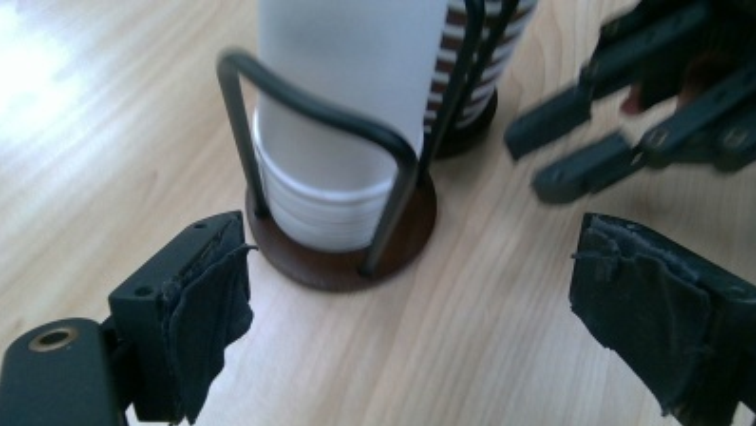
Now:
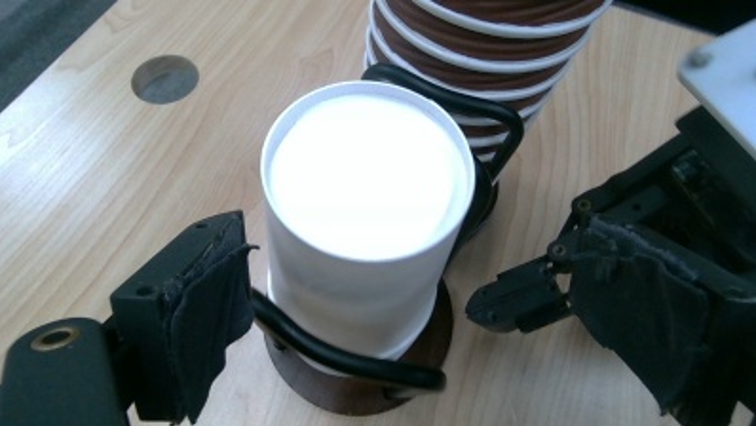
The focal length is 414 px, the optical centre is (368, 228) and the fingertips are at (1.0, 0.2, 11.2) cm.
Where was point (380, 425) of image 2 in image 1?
[351, 303]
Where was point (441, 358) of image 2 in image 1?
[420, 246]
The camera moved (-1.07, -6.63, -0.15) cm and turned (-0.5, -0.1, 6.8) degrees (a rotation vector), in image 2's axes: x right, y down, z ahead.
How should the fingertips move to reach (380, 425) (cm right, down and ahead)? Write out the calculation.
Same point in image 1: (351, 303)
Lens distortion: small
With the camera's turn undone = (351, 303) rotated by (0.5, 0.1, -6.8) degrees = (361, 301)
Disparity in y = 301 − 425 = -124 px
Pixels from centre = 301 − 228 = 73 px
Depth = (focal length × move down − pixels from centre × move ahead) ÷ disparity = (414 × (-6.63) − 73 × (-0.15)) ÷ (-124) = (-2744.82 − (-10.95)) ÷ (-124) = -2733.87 ÷ (-124) = 22.0 cm
Right of the camera = (x − centre x) × depth ÷ focal length = (380 − 368) × 22.0 ÷ 414 = 0.6 cm
Down from the camera = (y − centre y) × depth ÷ focal length = (425 − 228) × 22.0 ÷ 414 = 10.5 cm
Offset = (right, down, depth) − fingertips = (0.6, 10.5, 22.0) − (1.0, 0.2, 11.2) = (-0.4, 10.3, 10.8) cm
Between the fingers? no
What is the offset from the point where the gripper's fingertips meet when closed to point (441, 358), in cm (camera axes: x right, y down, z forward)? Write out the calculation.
Same point in image 1: (420, 246)
Lens distortion: small
With the camera's turn undone = (420, 246) rotated by (0.5, 0.1, -6.8) degrees = (422, 236)
Disparity in y = 236 − 358 = -122 px
Pixels from centre = 236 − 228 = 8 px
Depth = (focal length × move down − pixels from centre × move ahead) ÷ disparity = (414 × (-6.63) − 8 × (-0.15)) ÷ (-122) = (-2744.82 − (-1.2)) ÷ (-122) = -2743.62 ÷ (-122) = 22.5 cm
Right of the camera = (x − centre x) × depth ÷ focal length = (441 − 368) × 22.5 ÷ 414 = 4.0 cm
Down from the camera = (y − centre y) × depth ÷ focal length = (358 − 228) × 22.5 ÷ 414 = 7.1 cm
Offset = (right, down, depth) − fingertips = (4.0, 7.1, 22.5) − (1.0, 0.2, 11.2) = (3.0, 6.9, 11.3) cm
Between the fingers? no
